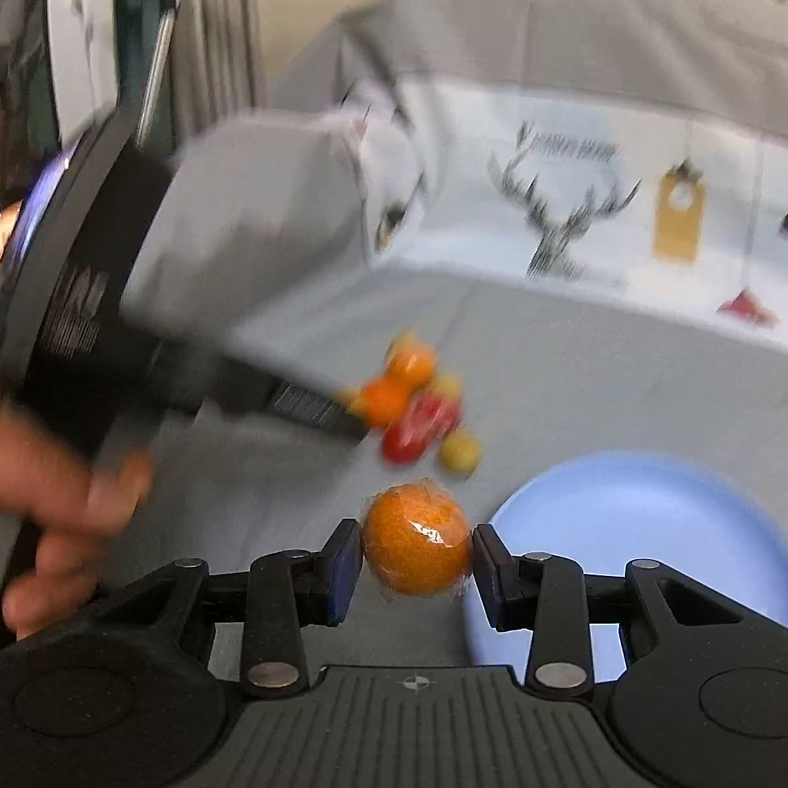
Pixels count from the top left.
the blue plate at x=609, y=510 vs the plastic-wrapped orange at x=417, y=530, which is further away The blue plate
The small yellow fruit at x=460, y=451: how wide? 0.027 meters
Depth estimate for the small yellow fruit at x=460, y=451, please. 0.308 meters
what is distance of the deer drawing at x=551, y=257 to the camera 0.572 meters
